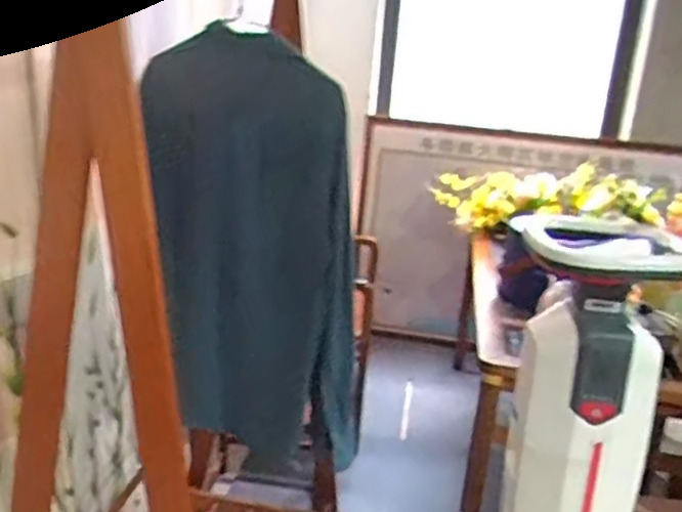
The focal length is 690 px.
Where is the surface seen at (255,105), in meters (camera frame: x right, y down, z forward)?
(-0.140, -0.246, 1.139)

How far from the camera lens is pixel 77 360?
4.348ft

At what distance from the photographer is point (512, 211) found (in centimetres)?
257.3

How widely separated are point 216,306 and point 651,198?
1.93 m

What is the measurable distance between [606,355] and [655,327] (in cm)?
63.0

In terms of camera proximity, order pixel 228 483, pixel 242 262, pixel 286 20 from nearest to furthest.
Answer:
pixel 242 262
pixel 286 20
pixel 228 483

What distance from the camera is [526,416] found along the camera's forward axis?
1186 mm

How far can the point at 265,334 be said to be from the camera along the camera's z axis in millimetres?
1300

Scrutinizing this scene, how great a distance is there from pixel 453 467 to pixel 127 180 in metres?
2.33

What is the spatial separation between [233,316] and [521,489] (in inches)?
24.17

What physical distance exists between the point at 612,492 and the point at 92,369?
986 mm

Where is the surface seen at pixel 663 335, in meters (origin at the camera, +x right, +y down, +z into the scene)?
(0.777, 0.191, 1.673)

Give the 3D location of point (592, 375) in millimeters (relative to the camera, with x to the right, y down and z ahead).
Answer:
(411, 195, 1135)

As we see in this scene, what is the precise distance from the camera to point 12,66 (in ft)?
3.34

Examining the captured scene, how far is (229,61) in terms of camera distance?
1.14 metres

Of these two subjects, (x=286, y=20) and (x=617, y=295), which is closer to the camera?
(x=617, y=295)

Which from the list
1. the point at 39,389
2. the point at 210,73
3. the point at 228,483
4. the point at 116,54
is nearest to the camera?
the point at 116,54

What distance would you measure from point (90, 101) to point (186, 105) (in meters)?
0.58

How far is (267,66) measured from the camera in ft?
3.59

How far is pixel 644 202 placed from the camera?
2.48 metres

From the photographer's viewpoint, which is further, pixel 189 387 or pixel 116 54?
pixel 189 387

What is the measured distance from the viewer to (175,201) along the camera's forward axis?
1311 mm
